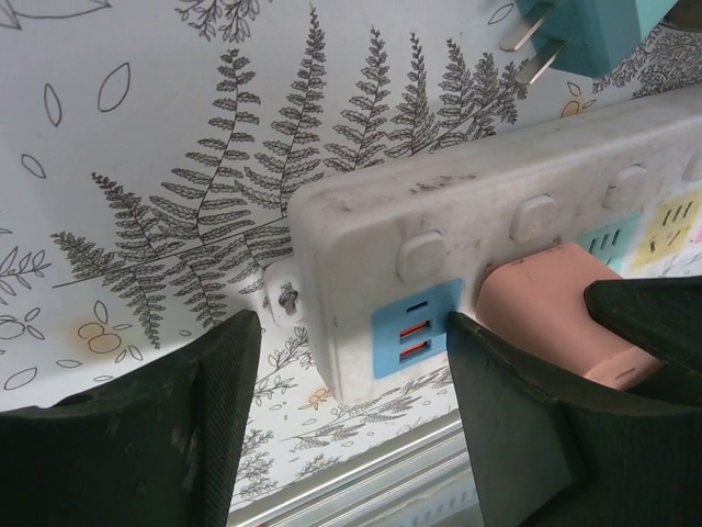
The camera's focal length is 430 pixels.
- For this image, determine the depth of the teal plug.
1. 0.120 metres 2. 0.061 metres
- 1. 0.120 metres
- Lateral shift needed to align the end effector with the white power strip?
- right 0.013 metres
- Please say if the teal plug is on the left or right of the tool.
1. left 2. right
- 2. right
